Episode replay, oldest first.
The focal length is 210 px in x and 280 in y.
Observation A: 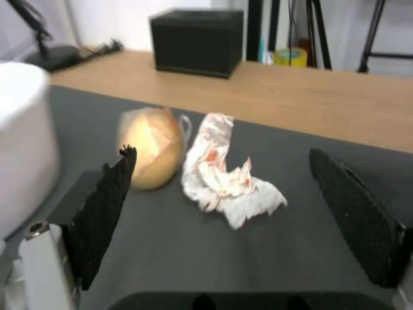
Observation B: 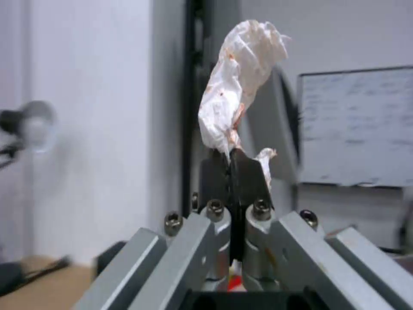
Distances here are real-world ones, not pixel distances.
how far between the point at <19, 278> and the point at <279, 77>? 56.0 inches
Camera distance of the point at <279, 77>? 52.5 inches
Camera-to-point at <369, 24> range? 83.6 inches
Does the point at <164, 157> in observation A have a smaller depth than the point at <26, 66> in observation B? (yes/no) Yes
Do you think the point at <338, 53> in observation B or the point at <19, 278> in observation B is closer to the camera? The point at <19, 278> in observation B
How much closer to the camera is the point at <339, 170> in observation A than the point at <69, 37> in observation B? 27.0 inches
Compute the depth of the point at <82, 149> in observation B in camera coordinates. 31.1 inches
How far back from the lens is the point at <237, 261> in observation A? 7.2 inches
